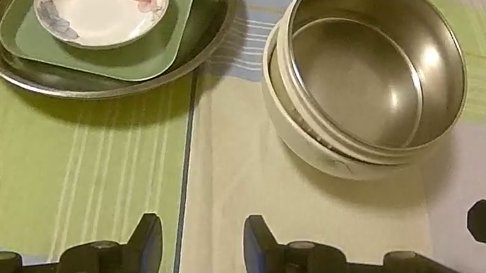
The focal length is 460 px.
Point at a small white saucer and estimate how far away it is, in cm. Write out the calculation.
Position in the image: (99, 12)
Edge pixels: (33, 0), (169, 0)
Size in the image = 169 - 33 = 136 px
Actual size ≈ 10.6 cm
Depth = focal length * actual size / size in the image = 460 * 10.6 / 136 = 35.9 cm
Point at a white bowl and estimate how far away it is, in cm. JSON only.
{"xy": [310, 148], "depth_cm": 25.1}
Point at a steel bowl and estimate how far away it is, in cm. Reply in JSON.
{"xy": [378, 80], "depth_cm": 29.0}
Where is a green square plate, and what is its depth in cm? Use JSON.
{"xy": [167, 31], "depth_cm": 35.2}
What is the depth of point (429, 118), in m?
0.262
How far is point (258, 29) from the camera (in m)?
0.367
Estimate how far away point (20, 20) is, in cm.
34.2
